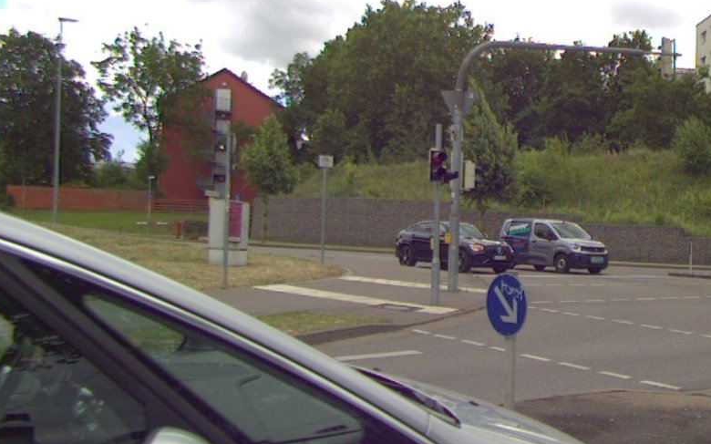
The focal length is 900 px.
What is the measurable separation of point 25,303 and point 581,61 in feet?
256

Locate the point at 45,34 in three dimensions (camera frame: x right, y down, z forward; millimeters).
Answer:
(-26291, -15554, 82228)

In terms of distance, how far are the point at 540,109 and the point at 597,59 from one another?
252 inches

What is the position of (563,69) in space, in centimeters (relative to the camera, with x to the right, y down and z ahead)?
(1802, -1264, 7607)

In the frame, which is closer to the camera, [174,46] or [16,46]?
[174,46]

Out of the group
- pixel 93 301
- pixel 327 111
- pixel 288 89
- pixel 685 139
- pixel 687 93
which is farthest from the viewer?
pixel 288 89

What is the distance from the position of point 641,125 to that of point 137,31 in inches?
1730

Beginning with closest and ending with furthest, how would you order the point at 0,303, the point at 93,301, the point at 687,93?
the point at 0,303, the point at 93,301, the point at 687,93

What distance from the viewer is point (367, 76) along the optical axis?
71664 millimetres

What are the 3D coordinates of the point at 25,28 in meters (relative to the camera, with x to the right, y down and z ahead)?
(-27.77, -15.87, 81.89)

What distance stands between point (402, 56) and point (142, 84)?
22.9m

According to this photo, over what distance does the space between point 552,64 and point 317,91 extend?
20.8m

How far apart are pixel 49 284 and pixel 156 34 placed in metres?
82.4

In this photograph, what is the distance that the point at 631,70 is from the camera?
65738mm

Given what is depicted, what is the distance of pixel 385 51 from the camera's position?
72435 mm

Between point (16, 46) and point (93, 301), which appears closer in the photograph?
point (93, 301)

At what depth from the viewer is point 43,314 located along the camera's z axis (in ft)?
5.50

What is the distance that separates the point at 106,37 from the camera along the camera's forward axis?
80.6 meters

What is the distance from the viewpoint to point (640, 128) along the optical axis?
62881mm

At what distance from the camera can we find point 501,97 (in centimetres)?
7900

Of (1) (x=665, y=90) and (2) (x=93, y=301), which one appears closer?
(2) (x=93, y=301)

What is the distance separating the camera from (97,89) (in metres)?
81.0

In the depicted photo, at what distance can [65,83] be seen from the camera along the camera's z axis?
8321 cm
